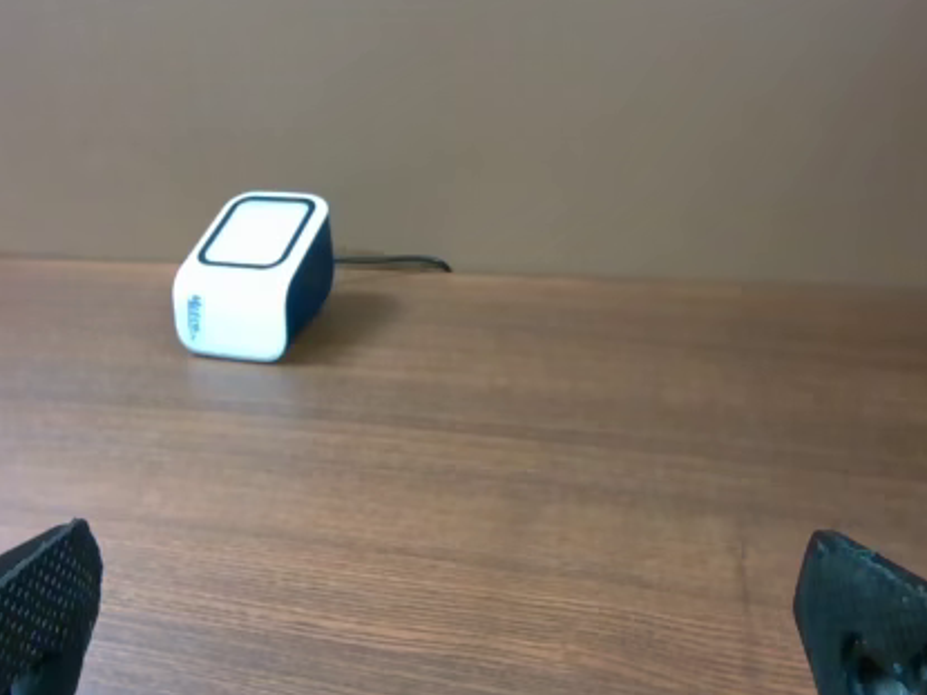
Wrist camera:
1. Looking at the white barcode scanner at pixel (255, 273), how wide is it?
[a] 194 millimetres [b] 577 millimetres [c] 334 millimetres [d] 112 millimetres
d
